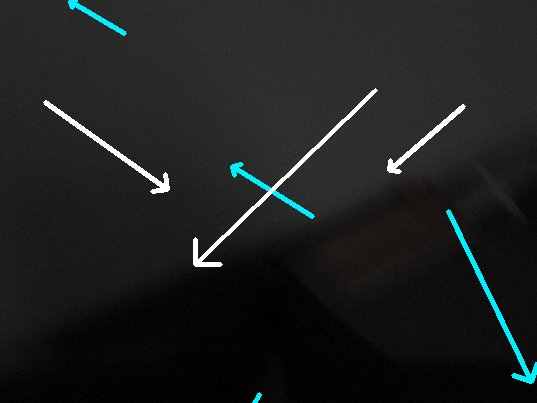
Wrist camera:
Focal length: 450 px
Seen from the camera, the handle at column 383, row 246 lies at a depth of 15.2 centimetres.
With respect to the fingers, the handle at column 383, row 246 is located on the right.
